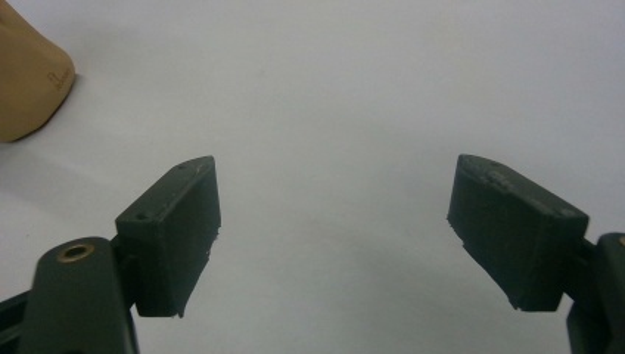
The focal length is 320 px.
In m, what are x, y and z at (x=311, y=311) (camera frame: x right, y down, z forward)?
(0.000, 0.055, 0.129)

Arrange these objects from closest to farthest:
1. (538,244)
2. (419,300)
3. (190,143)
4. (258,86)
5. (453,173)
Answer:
(538,244)
(419,300)
(453,173)
(190,143)
(258,86)

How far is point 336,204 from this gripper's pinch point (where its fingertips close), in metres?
0.04

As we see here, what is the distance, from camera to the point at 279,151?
0.18 meters

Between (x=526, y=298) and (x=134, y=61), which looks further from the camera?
(x=134, y=61)

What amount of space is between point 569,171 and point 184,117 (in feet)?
0.69

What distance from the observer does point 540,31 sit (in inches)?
8.07

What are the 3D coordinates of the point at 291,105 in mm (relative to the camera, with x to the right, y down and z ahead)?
(-13, -43, 194)

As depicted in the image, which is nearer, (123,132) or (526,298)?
(526,298)

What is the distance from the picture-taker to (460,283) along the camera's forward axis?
0.423ft

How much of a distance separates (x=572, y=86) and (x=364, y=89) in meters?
0.12

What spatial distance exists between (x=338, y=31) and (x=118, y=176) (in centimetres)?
17.1

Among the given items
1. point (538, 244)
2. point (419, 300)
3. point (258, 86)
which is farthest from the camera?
point (258, 86)

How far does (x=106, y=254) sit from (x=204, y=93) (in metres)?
0.16

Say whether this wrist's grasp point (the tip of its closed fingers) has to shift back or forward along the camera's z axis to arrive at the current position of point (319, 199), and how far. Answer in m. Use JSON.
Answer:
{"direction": "forward", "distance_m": 0.044}

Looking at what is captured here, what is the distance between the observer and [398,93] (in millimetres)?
190

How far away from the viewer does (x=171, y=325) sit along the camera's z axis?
0.430 ft

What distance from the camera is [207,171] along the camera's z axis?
3.54 inches

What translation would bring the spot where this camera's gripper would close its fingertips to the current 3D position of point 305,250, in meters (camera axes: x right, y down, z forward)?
(-0.012, 0.026, 0.031)

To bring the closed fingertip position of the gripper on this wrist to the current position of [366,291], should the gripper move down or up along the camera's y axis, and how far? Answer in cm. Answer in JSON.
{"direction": "down", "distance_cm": 4.0}

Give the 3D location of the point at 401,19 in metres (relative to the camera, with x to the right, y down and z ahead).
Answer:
(0.064, -0.112, 0.228)

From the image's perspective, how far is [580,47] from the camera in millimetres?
193

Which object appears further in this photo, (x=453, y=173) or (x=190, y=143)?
(x=190, y=143)

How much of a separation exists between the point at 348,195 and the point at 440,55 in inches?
4.62

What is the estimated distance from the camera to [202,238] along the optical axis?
3.36 inches

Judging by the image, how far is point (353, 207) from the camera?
15.3 cm

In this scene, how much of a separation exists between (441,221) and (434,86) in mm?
88
